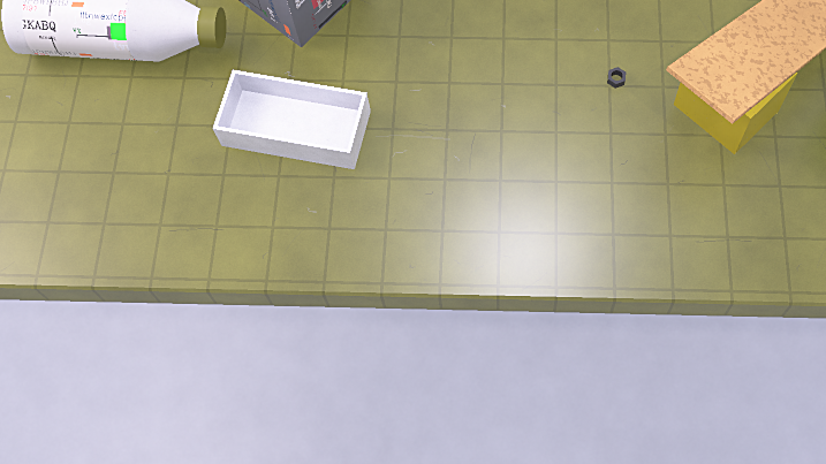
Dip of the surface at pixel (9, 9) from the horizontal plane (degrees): 23
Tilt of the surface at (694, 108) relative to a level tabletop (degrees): 90
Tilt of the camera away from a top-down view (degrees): 23
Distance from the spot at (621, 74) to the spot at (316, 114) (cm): 22.7
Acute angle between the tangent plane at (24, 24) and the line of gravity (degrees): 46
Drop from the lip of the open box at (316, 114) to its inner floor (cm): 2.4
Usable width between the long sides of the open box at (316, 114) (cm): 4.4
